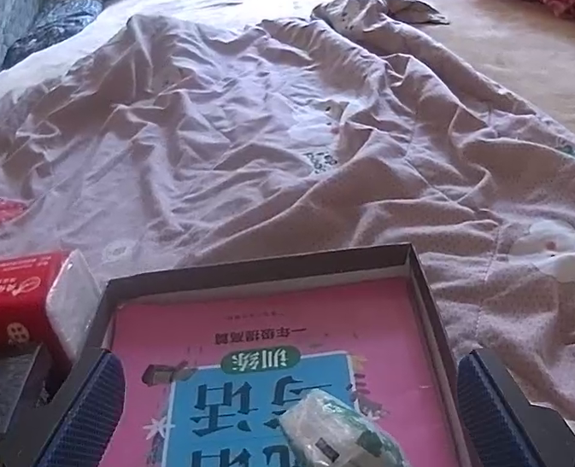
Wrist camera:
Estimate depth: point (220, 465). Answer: 27.4 cm
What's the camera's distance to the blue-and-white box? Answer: Can't see any blue-and-white box
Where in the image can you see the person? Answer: Not visible
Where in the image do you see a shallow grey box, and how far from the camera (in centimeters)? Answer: (434, 314), 31.2 cm
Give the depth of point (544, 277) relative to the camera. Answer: 32.5 cm
